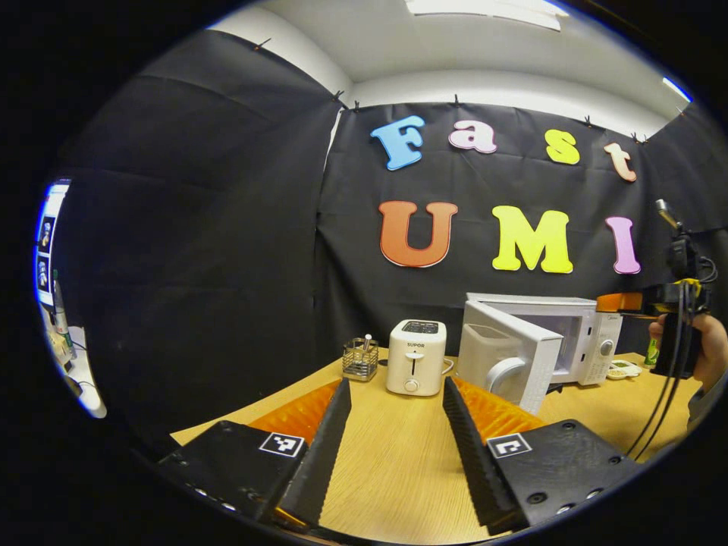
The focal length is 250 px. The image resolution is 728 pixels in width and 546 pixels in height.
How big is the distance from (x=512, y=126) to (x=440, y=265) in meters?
0.949

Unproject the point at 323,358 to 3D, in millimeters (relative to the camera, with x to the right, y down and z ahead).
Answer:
(-196, 437, 1038)

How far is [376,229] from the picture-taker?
1020 mm

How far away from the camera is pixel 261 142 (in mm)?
764

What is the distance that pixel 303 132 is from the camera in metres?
0.910

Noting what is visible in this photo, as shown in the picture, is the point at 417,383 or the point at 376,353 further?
the point at 376,353

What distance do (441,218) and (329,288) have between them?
0.583 metres

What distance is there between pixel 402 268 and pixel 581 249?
0.788 m

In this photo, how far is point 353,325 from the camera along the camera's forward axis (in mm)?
1018

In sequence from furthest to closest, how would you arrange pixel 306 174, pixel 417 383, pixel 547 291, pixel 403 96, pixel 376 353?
pixel 403 96 > pixel 306 174 > pixel 547 291 > pixel 376 353 > pixel 417 383

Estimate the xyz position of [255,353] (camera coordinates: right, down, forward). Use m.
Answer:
(-0.414, 0.329, 0.799)

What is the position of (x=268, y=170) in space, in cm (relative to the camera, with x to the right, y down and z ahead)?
(-38.4, -44.5, 81.5)

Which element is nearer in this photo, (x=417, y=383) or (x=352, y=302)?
(x=417, y=383)

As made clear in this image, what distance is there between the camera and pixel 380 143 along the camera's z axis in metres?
1.077

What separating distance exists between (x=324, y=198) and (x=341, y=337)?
70.0cm

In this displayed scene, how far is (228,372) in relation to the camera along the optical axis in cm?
70.3

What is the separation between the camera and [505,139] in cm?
87.1

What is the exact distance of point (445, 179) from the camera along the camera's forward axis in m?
0.960

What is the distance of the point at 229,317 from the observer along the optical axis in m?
0.731

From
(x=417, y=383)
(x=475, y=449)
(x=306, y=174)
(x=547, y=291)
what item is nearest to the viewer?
(x=475, y=449)

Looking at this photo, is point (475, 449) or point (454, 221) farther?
point (454, 221)

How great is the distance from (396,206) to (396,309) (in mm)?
494

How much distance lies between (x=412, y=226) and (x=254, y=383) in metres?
0.959
